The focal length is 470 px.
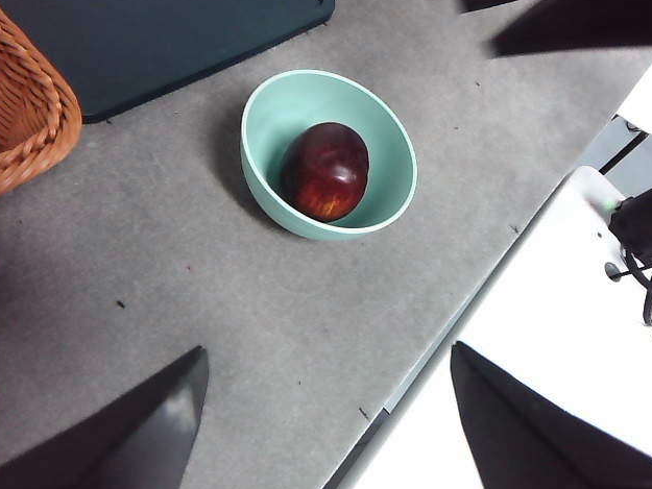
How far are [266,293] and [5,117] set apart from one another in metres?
0.172

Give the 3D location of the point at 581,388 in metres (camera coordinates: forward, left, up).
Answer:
(0.371, -0.200, -0.113)

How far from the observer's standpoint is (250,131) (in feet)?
0.985

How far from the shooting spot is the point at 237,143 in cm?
34.0

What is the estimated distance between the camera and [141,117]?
0.318 metres

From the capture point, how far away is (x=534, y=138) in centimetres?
47.6

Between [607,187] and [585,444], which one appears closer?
[585,444]

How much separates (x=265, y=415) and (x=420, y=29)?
393mm

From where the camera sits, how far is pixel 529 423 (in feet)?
0.267

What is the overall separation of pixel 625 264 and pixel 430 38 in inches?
11.37

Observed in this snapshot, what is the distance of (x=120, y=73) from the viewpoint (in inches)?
12.59

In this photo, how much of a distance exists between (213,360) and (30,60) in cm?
18.1

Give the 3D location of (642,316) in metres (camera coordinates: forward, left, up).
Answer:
(0.430, -0.288, -0.066)

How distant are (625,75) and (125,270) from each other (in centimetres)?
63.7

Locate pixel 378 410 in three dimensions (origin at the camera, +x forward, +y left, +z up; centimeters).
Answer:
(30.2, -3.3, -10.6)

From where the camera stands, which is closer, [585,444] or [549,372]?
[585,444]

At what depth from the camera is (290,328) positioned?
0.301 metres

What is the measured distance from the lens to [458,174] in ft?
1.357

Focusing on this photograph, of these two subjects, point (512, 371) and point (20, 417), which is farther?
point (512, 371)

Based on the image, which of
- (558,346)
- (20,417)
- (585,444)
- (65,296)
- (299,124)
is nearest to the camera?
(585,444)

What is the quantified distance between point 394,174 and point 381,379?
0.461ft

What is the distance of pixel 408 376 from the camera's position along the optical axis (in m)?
0.319

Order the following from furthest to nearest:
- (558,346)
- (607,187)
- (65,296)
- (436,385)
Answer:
(607,187) > (558,346) > (436,385) > (65,296)
